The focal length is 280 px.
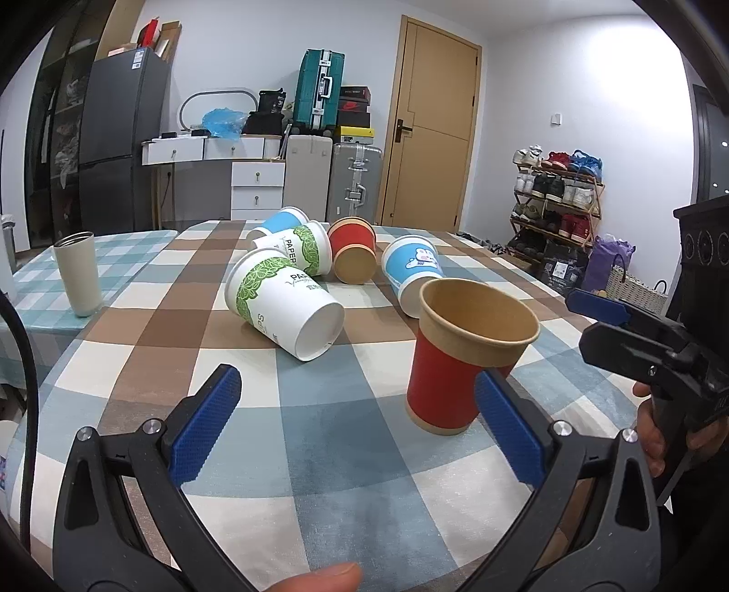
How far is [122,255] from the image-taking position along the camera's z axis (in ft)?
1.815

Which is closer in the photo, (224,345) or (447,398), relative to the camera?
(447,398)

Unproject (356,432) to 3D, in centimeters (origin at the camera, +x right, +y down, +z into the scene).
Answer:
(-0.1, 9.0, 16.3)

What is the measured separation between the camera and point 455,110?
2.561 m

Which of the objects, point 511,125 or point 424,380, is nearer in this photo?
point 424,380

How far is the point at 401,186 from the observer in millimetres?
2717

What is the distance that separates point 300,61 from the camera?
1.755 meters

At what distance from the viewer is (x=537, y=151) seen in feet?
5.609

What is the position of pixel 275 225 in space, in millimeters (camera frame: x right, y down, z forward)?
(-121, -95, 391)

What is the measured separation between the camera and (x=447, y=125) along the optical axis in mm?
2606

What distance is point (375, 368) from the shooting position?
0.731 ft

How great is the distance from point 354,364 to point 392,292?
158 millimetres

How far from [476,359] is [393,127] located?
113.29 inches

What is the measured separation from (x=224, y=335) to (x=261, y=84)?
2421 millimetres

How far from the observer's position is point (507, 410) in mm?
79

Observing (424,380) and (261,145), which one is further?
(261,145)

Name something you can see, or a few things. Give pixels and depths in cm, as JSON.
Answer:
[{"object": "table", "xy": [319, 478], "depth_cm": 12.8}]

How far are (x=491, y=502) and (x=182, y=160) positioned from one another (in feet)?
6.750
